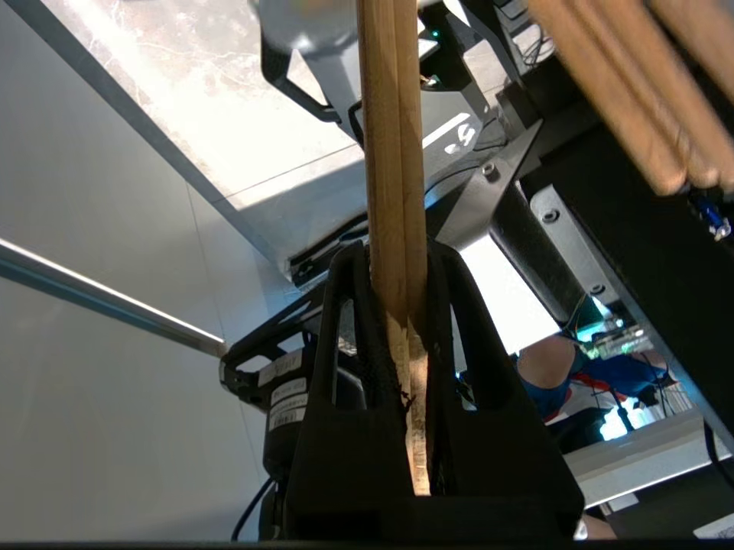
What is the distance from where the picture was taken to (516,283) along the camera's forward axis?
1.128 ft

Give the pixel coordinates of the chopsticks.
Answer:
(392,192)

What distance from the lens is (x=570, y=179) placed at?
0.288 m

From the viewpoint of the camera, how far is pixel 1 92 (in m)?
0.502

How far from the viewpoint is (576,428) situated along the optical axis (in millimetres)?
1385

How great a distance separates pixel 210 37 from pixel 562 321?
2.293ft

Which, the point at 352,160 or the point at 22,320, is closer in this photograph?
the point at 22,320

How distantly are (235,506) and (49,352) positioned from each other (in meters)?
0.293

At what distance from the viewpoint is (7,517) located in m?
0.309

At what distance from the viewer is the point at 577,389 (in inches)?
55.76

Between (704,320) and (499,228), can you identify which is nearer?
(704,320)

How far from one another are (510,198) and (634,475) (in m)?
0.650

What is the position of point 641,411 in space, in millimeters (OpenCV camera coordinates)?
(742, 372, 1348)

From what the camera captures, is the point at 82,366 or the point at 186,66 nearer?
the point at 82,366

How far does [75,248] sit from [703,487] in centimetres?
96.5

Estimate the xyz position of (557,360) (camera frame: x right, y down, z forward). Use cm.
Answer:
(45.2, 20.6, 118.6)

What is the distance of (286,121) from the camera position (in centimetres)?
98.7

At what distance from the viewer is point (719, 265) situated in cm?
21.6
